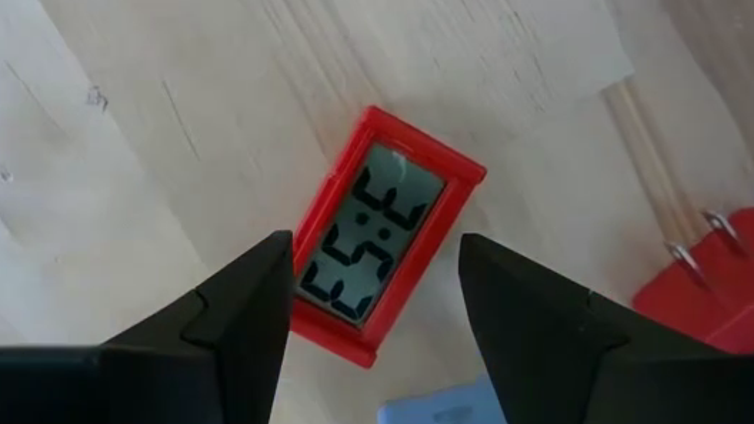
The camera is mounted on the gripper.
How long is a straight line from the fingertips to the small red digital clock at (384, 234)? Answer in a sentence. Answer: Distance is 2.1 cm.
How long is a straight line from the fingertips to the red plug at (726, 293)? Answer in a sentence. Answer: Distance is 9.5 cm.
